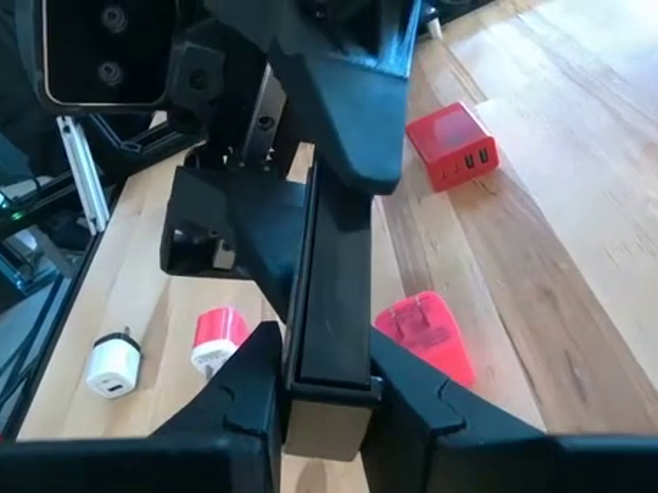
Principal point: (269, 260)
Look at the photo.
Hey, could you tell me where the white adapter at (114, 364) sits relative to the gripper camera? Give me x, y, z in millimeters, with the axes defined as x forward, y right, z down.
(322, -114, 73)
